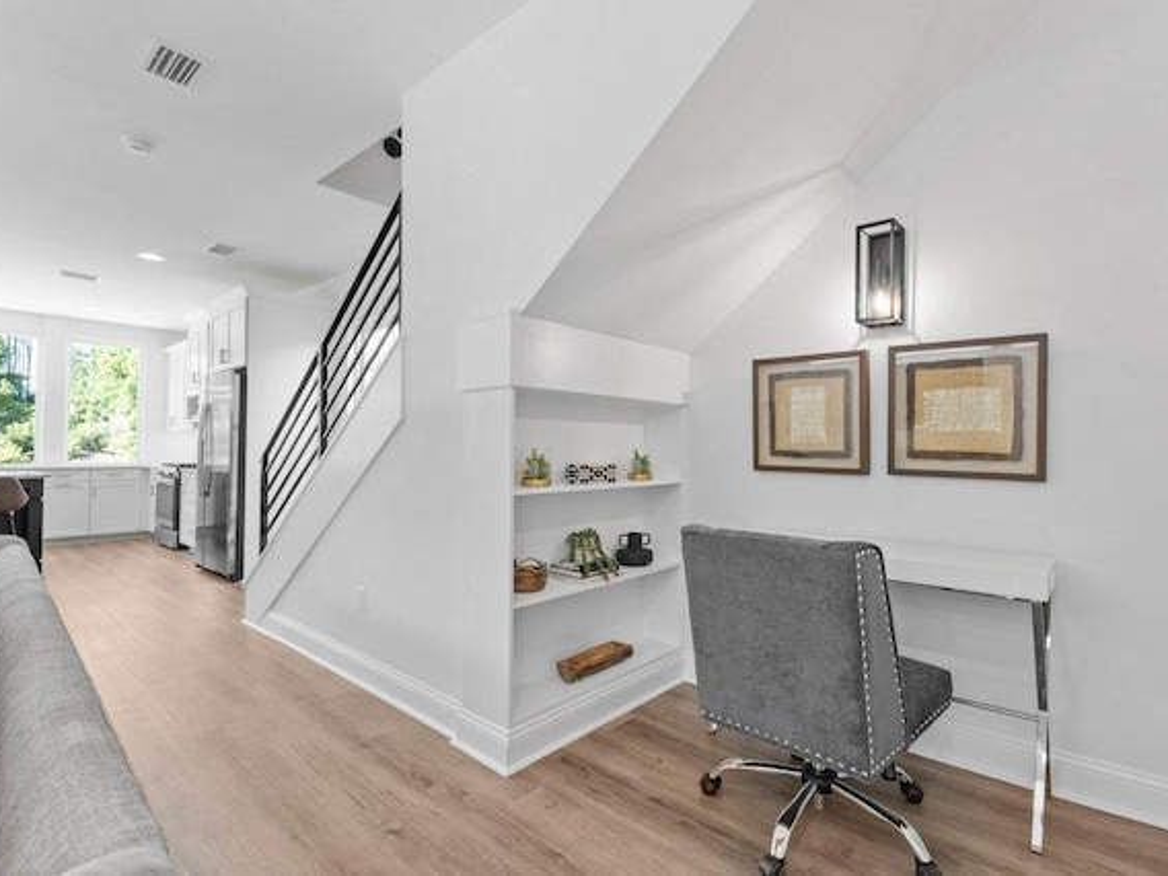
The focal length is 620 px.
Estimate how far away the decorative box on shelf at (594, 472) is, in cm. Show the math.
Edge pixels: (564, 473), (617, 473)
Actual size ≈ 25.0 cm
Size in pixels = 617 − 564 = 53 px
Depth = focal length × actual size / size in pixels = 620 × 25.0 / 53 = 292.5 cm
